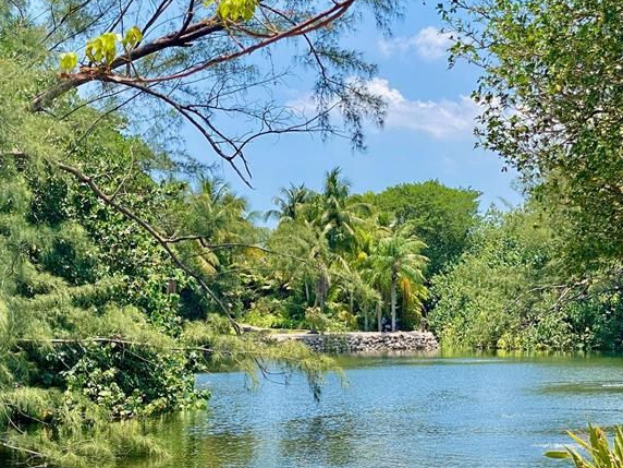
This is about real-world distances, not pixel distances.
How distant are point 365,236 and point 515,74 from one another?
1534 inches

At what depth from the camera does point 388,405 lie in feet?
62.0

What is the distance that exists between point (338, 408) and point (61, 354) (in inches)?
306

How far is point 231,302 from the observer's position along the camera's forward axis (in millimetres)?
11586

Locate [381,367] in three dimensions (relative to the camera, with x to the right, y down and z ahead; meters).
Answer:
(2.70, 5.10, 31.42)

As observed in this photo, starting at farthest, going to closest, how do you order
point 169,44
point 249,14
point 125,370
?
point 125,370 → point 169,44 → point 249,14

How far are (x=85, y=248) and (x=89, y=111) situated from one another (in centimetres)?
307

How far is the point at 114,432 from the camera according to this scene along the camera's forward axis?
1054 centimetres

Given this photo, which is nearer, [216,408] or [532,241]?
[216,408]

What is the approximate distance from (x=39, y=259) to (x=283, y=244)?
4.37m

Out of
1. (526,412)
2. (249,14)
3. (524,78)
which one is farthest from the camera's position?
(526,412)

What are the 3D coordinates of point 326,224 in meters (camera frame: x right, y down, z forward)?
(0.78, -0.51, 43.44)

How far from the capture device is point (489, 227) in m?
47.4

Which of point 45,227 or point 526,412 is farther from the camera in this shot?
point 526,412

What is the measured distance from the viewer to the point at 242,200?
39062mm

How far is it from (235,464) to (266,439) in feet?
7.96

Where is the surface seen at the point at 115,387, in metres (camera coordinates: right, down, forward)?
(-3.14, 2.47, 13.22)

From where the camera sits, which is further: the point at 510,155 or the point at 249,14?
the point at 510,155

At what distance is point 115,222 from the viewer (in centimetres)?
1411

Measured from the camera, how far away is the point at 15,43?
388 inches

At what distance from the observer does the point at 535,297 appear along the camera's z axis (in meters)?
17.8

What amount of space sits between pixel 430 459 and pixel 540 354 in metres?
30.0

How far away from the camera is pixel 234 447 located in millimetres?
12699
